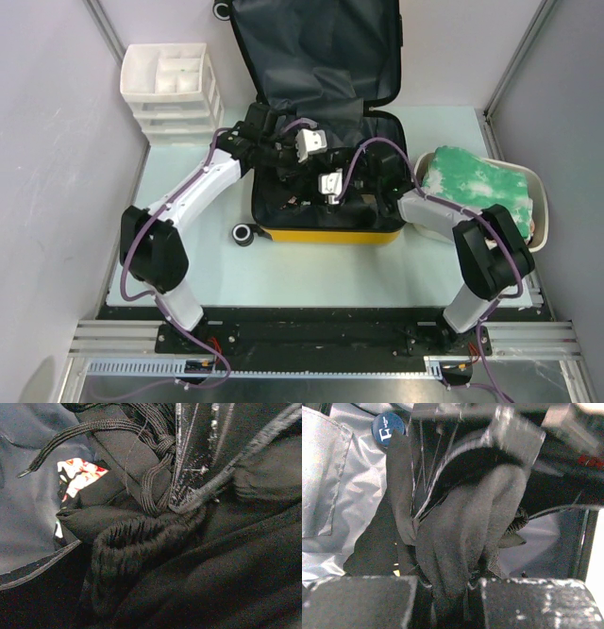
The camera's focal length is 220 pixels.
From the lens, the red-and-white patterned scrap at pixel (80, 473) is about 24.0 centimetres away.
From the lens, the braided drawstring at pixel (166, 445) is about 10.5 centimetres away.
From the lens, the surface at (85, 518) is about 10.4 centimetres away.
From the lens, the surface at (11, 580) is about 7.8 centimetres away.
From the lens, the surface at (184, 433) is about 9.7 centimetres away.
